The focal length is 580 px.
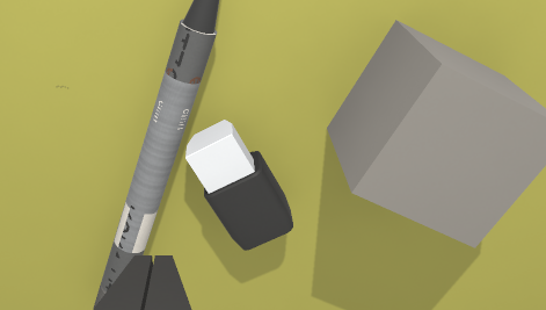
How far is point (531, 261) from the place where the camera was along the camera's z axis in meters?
0.224

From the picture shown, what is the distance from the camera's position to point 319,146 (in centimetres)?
19.4

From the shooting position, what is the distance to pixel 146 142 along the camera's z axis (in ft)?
0.586

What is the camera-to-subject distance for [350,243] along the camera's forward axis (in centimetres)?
21.4

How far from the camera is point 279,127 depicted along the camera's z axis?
0.190m

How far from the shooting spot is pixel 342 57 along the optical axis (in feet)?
0.592

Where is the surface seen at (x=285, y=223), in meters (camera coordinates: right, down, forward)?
(0.004, 0.022, 0.189)

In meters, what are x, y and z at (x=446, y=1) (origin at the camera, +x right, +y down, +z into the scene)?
(0.050, -0.045, 0.175)

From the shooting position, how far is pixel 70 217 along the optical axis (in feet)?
0.656

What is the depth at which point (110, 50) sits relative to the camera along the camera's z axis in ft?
0.567
